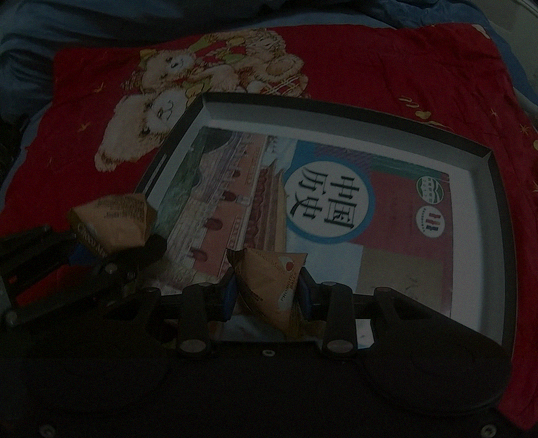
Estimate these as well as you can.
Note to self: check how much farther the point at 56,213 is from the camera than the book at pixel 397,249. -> Approximately 49 mm.
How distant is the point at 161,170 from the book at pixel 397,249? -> Approximately 216 mm.
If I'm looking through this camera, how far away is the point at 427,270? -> Approximately 166 mm.
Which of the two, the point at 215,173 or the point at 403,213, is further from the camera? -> The point at 215,173.
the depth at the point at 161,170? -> Approximately 218 mm.
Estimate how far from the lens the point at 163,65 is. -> Approximately 358 mm.
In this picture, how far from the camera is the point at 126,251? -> Approximately 126 mm.
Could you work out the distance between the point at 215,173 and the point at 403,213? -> Approximately 172 mm.
